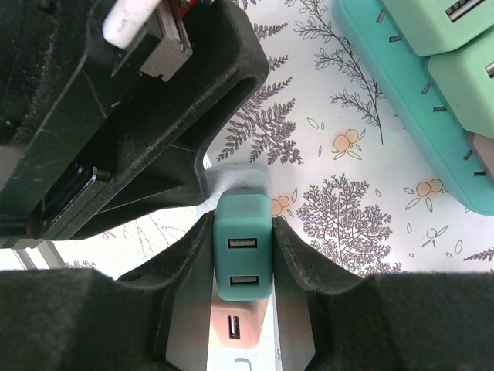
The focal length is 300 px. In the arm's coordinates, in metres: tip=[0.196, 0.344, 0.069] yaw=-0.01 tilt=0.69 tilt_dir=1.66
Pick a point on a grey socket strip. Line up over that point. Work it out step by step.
Grey socket strip: at (235, 179)
Spot straight below the gripper: (252, 197)
Offset right in the image ≈ -0.008 m
Offset up in the image ≈ 0.017 m
Image right, in the arm's axes = (cos(yaw), sin(yaw)) = (cos(-0.01), sin(-0.01)) = (1.000, -0.010)
Image up, in the arm's axes = (-sin(yaw), cos(yaw)) = (0.010, 1.000)
Move = offset right × image right + offset up × image up = -0.008 × (1.000, -0.010) + 0.017 × (0.010, 1.000) = (-0.008, 0.017) m
Goal = tip + move = (0.196, 0.344) + (-0.008, 0.017) = (0.188, 0.361) m
Distance to move = √((-0.008)² + 0.017²) = 0.019 m
Already lined up (within 0.02 m)? 0.019 < 0.02, so yes
